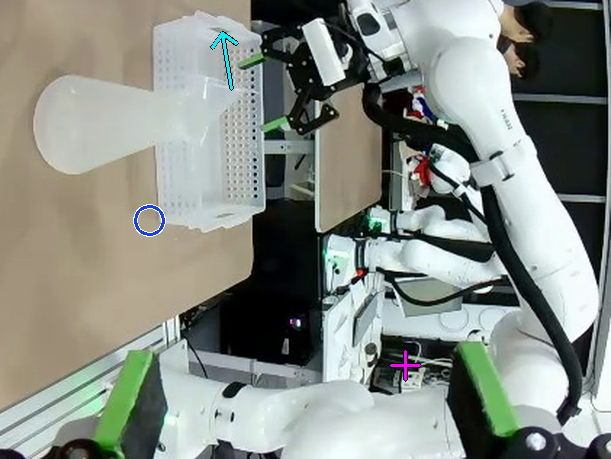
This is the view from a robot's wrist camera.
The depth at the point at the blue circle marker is 0.675 meters.
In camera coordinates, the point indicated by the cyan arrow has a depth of 0.755 meters.
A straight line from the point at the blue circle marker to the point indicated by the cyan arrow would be 0.306 meters long.
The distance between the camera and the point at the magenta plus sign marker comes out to 4.547 meters.
